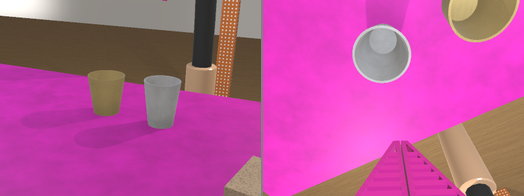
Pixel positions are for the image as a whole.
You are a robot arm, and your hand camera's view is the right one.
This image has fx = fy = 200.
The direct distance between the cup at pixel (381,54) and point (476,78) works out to 18 cm.
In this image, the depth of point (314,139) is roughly 42 cm.
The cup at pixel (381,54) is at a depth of 33 cm.
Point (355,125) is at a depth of 40 cm.
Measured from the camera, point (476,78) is 36 cm away.
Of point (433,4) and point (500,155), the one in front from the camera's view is point (433,4).
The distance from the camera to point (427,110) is 39 cm.
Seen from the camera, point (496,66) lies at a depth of 35 cm.
